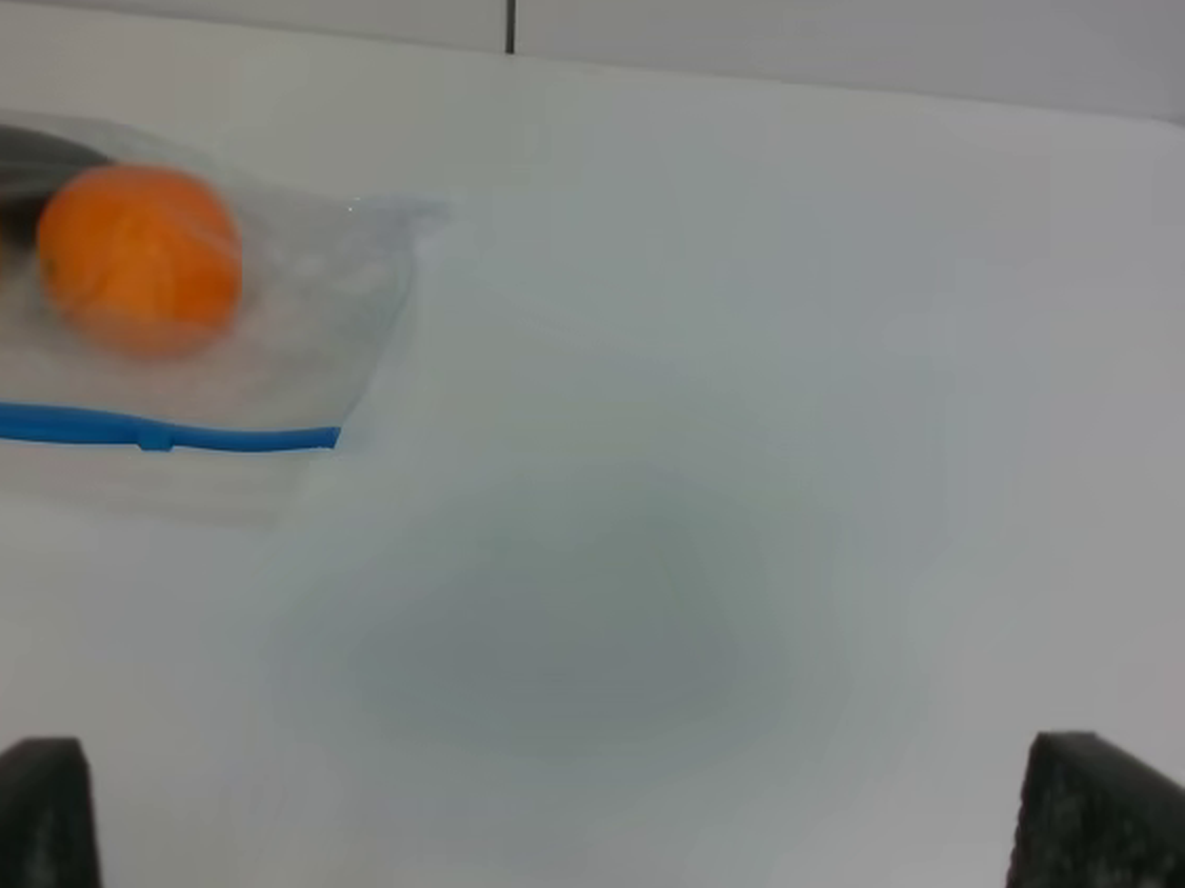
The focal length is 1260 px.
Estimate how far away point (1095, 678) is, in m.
0.44
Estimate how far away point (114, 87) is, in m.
0.67
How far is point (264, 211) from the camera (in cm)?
60.2
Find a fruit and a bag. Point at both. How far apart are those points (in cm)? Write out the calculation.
Fruit: pixel (139, 240), depth ≈ 48.1 cm
Bag: pixel (55, 278), depth ≈ 49.3 cm
Difference across the image ≈ 3.8 cm
Depth difference = 49.3 - 48.1 = 1.2 cm
Straight-line distance = √(difference across the image² + depth difference²) = √(3.8² + 1.2²) = 4.0 cm
